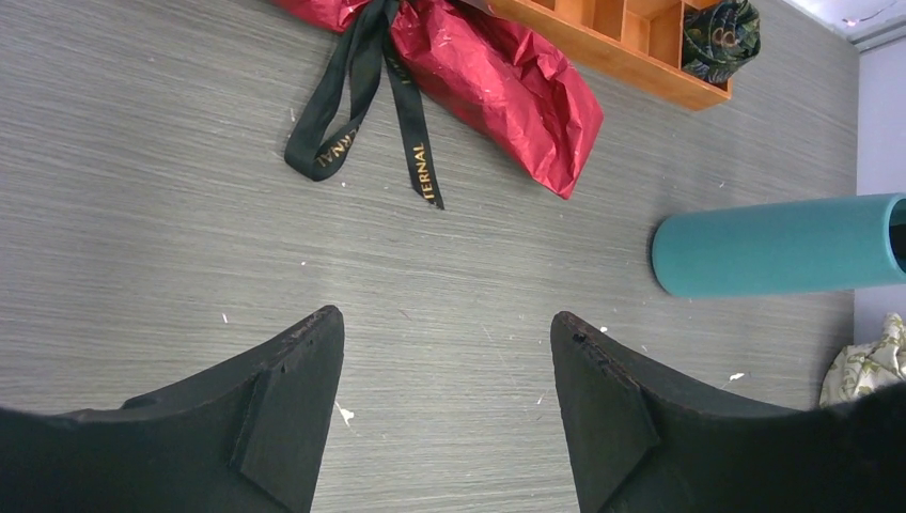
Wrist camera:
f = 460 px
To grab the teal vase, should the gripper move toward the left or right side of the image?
right
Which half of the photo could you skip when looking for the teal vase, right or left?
left
